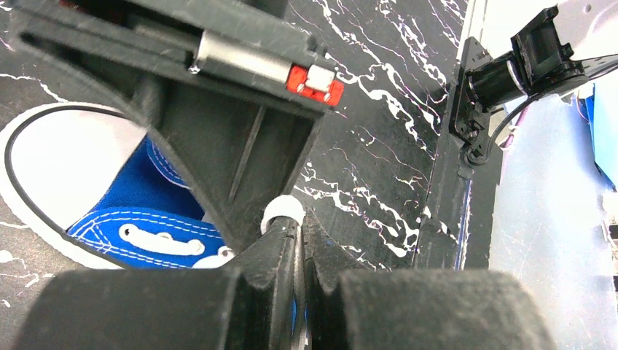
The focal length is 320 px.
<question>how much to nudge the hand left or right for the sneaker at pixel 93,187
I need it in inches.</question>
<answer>4.0 inches to the left</answer>
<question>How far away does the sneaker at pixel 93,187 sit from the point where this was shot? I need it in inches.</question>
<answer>Approx. 6.1 inches</answer>
